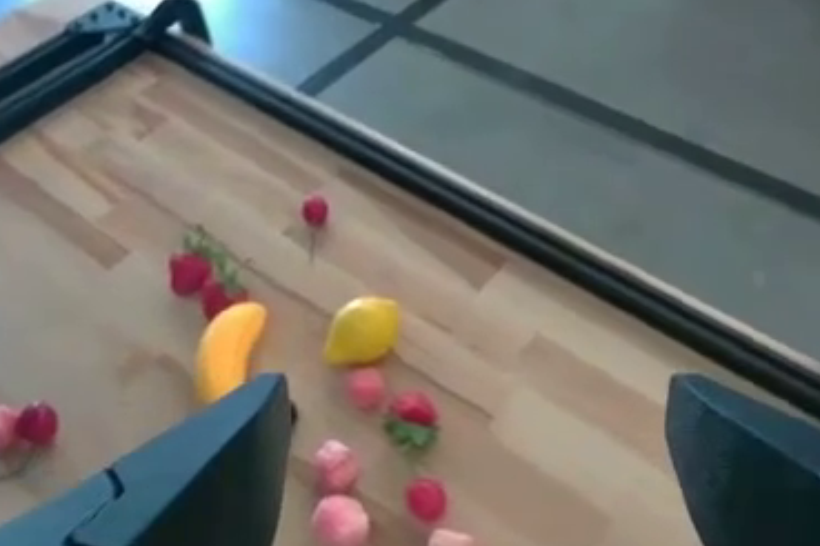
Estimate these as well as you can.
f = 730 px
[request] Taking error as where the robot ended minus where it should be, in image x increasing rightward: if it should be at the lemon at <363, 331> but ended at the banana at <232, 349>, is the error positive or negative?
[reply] Negative
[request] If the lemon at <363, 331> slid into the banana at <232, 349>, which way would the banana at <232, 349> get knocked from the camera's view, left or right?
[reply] Left
